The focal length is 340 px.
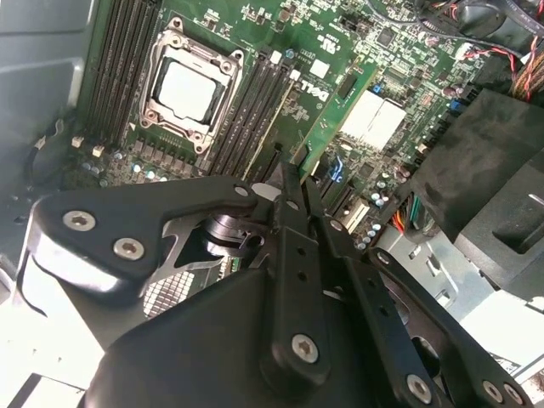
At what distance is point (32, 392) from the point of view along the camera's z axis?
1.34 metres

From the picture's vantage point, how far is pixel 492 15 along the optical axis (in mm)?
258

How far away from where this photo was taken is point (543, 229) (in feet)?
0.64

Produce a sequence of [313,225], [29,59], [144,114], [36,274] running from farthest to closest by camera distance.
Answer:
[144,114] → [29,59] → [313,225] → [36,274]

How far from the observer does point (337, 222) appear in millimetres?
136

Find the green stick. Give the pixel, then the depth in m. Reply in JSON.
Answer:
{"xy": [334, 123], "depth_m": 0.158}

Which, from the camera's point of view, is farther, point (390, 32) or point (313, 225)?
point (390, 32)

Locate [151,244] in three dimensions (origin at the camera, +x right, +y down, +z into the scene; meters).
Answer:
(-0.028, 0.010, 0.078)

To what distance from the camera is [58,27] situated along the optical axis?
24.1 centimetres

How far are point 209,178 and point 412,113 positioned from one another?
248 mm

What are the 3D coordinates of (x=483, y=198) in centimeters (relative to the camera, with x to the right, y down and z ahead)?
(13.8, -0.2, 21.7)

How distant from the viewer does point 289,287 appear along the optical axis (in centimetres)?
7.9

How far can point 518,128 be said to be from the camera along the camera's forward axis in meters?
0.21

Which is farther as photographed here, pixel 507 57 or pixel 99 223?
pixel 507 57

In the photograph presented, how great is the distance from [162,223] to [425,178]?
0.25 m

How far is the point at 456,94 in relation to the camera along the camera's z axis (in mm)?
290

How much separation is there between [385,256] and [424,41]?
0.23m

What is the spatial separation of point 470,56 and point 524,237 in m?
0.16
